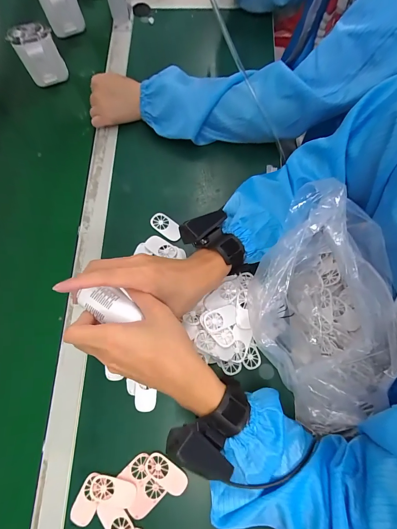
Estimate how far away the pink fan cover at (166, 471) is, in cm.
35.8
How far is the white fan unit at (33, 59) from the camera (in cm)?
51.6
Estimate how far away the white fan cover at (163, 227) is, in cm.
45.7
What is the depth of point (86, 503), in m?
0.351
